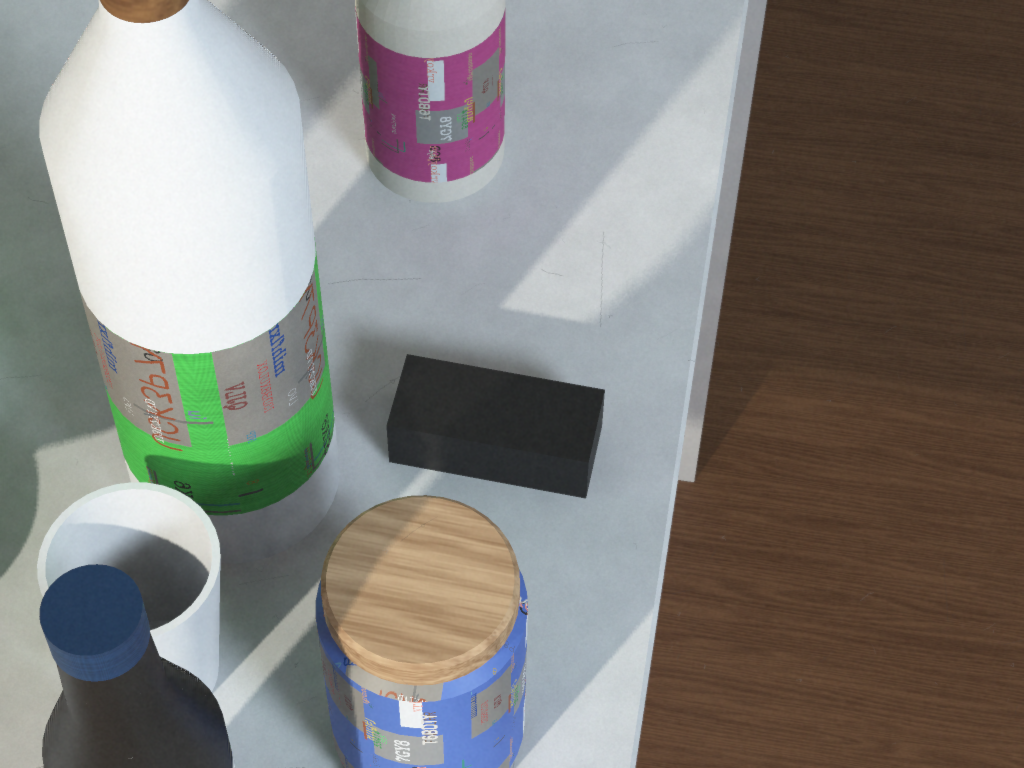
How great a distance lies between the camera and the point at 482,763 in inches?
32.48

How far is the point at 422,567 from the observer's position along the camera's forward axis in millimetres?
771

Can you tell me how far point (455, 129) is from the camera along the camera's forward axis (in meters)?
0.976

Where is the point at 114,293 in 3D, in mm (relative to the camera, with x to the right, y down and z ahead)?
(-138, -31, 761)

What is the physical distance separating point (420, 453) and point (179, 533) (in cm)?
12.8

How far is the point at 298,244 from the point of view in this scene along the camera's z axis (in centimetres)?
77.4

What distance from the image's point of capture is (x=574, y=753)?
0.866 metres

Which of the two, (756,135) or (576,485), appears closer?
(576,485)

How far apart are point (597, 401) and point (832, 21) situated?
1.206 metres

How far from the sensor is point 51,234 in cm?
100.5

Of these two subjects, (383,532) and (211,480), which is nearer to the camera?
(383,532)

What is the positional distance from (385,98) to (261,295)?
0.220 meters

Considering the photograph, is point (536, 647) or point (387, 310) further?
point (387, 310)

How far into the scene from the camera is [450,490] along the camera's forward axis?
93.2 centimetres

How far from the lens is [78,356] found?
96.8 centimetres

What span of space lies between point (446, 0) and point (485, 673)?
30.1cm

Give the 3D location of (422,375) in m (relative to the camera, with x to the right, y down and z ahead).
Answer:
(-0.038, -0.004, 0.929)

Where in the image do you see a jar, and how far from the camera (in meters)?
[423,638], 0.755 meters
